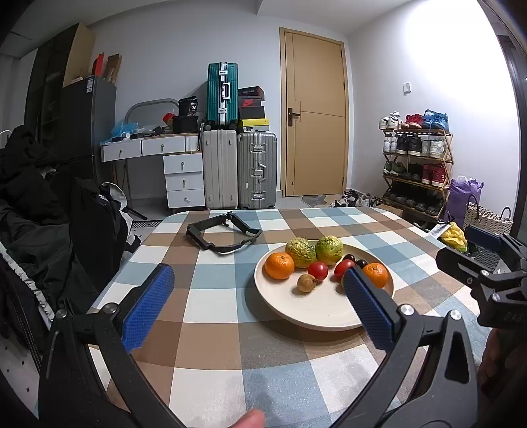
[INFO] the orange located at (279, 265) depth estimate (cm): 27
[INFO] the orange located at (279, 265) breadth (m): 0.04
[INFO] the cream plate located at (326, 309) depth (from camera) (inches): 8
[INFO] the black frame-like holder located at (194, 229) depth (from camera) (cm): 40
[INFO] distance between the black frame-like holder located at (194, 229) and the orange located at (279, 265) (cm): 21
